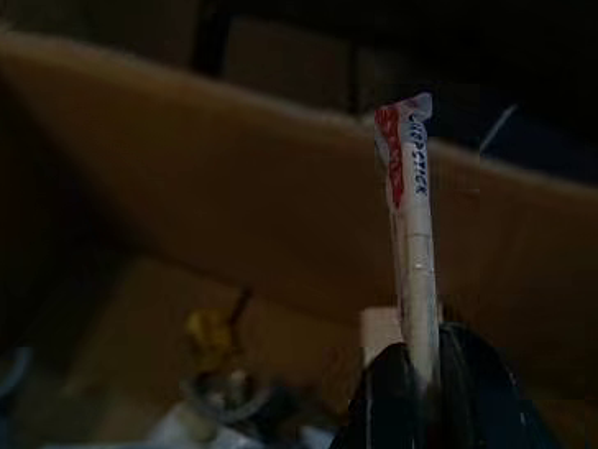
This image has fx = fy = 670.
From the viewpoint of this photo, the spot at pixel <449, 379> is 9.0 cm away.
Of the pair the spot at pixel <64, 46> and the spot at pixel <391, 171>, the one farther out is the spot at pixel <64, 46>.
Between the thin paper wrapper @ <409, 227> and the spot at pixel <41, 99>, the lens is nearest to the thin paper wrapper @ <409, 227>.
